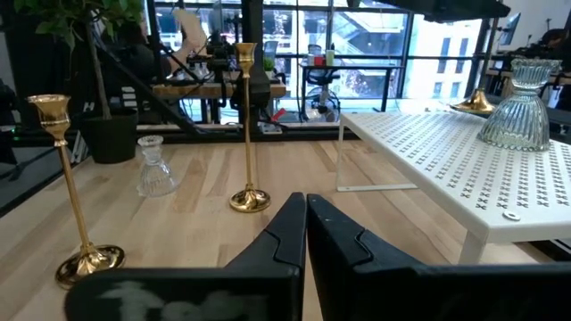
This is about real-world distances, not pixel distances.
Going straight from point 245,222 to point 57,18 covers 52.4 centimeters.
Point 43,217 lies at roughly 41.7 centimeters from the camera.
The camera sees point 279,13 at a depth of 312.1 centimeters.
